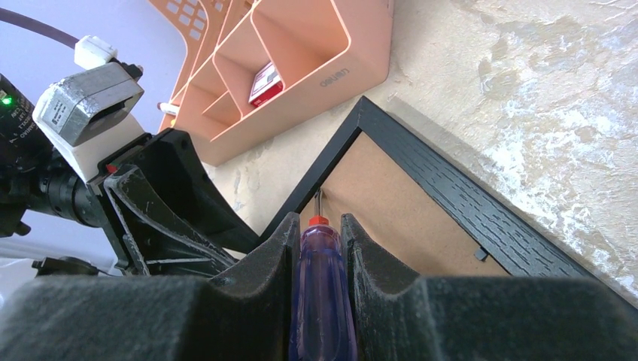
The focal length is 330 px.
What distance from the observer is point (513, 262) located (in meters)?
0.120

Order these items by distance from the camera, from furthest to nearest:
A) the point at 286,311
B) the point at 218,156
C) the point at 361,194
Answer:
the point at 218,156, the point at 361,194, the point at 286,311

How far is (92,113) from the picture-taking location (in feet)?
0.569

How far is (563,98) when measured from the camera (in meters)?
0.150

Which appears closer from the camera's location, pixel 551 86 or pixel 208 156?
pixel 551 86

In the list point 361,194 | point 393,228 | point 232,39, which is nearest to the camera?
point 393,228

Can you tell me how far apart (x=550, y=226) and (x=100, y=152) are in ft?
0.846

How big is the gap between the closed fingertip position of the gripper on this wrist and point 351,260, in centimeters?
4.3

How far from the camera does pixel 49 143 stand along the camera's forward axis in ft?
0.782

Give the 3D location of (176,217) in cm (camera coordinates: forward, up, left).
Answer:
(23.3, -2.3, 10.6)

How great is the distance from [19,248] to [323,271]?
86.4 cm

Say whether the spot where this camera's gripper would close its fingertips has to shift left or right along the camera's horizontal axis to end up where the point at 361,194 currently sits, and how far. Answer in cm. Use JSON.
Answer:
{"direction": "right", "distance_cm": 2.4}

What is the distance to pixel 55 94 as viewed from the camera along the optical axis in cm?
17.2

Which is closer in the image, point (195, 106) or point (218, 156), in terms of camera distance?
point (195, 106)

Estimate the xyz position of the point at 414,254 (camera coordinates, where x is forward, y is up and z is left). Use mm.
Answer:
(161, -34, -44)

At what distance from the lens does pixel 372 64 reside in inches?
9.50

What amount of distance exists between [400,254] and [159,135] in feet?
0.641

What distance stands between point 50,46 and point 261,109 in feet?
1.513

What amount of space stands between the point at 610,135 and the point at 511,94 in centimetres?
5.1

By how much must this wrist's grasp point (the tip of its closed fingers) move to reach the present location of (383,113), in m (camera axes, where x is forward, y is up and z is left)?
(0.056, 0.060, -0.038)

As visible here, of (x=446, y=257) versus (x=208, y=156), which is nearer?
(x=446, y=257)

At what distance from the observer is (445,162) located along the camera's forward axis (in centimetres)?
15.8

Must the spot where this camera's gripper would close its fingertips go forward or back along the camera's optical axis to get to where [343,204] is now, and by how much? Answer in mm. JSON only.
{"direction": "forward", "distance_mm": 63}

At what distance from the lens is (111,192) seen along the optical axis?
0.204m

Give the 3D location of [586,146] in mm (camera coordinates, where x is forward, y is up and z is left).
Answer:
(137, 17, -111)

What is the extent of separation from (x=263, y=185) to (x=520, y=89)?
0.824 feet

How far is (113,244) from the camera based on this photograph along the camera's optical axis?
23.4cm
